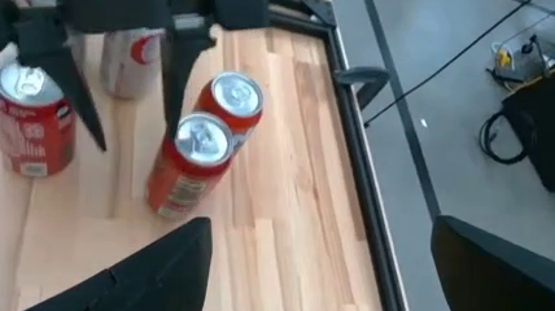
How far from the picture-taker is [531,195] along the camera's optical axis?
2171 millimetres

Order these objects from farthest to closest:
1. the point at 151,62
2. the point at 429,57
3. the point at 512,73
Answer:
the point at 512,73, the point at 429,57, the point at 151,62

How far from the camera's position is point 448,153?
6.791 feet

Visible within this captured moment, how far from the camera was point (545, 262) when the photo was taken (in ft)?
0.24

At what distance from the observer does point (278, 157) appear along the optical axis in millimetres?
553

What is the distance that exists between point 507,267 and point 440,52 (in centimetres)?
270.0

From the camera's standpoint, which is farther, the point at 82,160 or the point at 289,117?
the point at 289,117

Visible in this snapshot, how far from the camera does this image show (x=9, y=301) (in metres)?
0.36

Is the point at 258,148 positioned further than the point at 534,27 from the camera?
No

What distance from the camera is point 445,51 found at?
2558 mm

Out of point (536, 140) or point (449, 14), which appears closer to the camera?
point (536, 140)

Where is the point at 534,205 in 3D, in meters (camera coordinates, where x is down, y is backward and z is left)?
(0.261, -2.142, -1.342)

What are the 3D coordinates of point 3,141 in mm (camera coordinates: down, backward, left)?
(-12, -369, 238)

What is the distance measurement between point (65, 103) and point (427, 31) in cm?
259.0

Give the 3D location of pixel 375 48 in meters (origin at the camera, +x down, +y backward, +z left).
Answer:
(-0.575, -2.255, -0.528)

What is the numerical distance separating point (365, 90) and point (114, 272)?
0.65 m

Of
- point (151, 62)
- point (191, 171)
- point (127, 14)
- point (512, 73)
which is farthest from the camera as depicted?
point (512, 73)

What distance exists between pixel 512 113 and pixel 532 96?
0.421 ft

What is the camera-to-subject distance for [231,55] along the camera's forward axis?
2.002ft

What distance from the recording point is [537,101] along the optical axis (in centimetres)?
221.7

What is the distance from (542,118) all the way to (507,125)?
195mm

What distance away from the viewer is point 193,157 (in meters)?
0.36

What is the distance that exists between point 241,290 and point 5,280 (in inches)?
8.52
